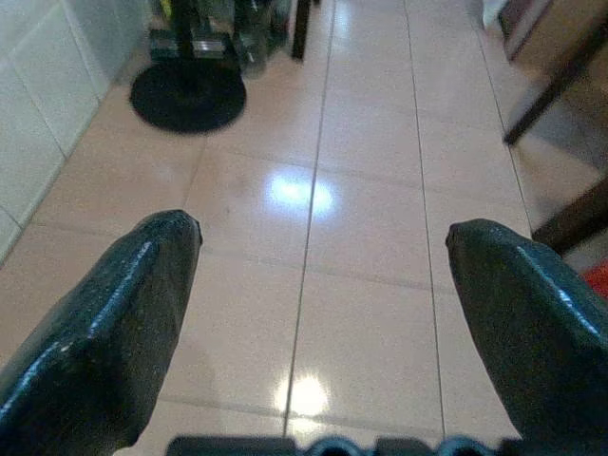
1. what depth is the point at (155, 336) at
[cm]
7.2 centimeters.
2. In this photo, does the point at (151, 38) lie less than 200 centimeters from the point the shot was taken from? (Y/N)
Y.
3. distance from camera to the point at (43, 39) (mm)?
771 millimeters.
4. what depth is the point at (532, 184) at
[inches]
43.9 inches.
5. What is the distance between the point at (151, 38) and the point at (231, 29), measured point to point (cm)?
23.9 centimeters.
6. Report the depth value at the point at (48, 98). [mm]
820 millimeters.
